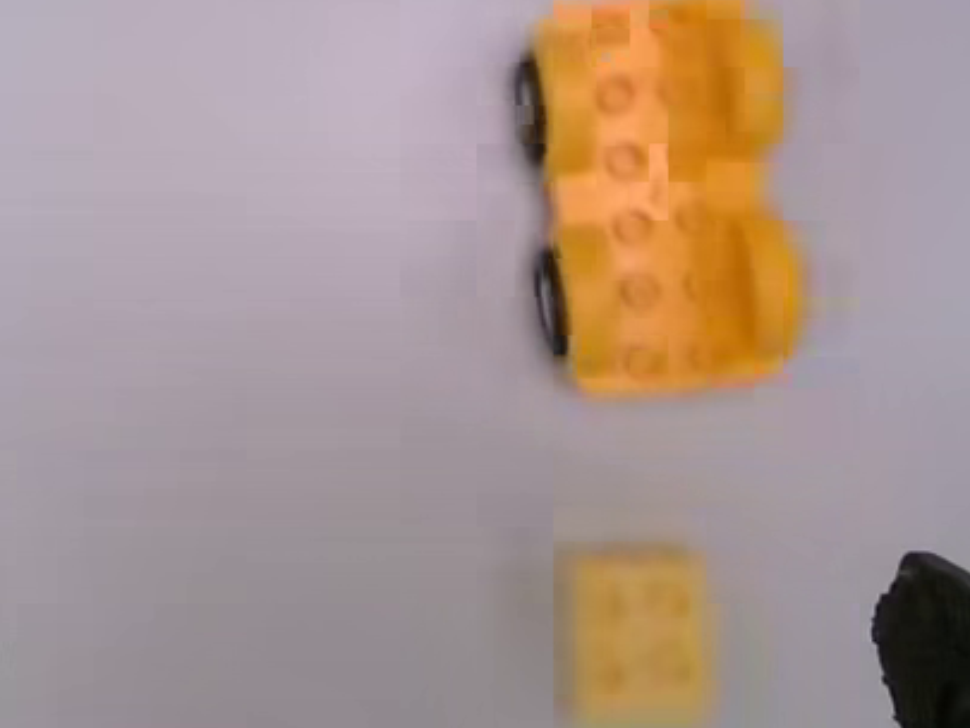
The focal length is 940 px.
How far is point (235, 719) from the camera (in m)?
0.242
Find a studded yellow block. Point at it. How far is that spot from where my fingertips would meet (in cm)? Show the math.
Where the fingertips would meet: at (425, 607), depth ≈ 9.5 cm
Studded yellow block: at (638, 640), depth ≈ 22.4 cm
Forward = object depth − fingertip depth = 22.4 − 9.5 = 12.9 cm
Right of the fingertips ≈ 5.2 cm
Down from the fingertips ≈ 5.5 cm
Total distance = √(forward² + right² + down²) = √(12.9² + 5.2² + 5.5²) = 15.0 cm
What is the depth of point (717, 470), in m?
0.244
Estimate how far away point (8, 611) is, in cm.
24.1
